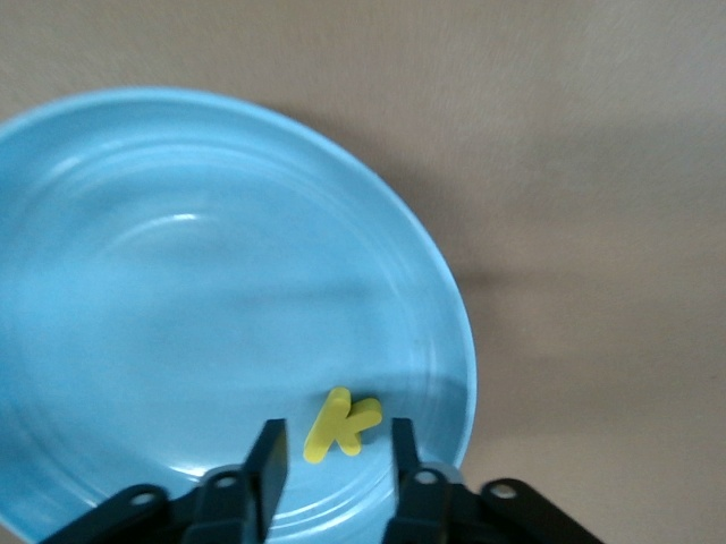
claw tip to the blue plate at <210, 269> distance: 0.080 m
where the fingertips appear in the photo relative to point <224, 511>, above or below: above
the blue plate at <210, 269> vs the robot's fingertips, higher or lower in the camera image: higher
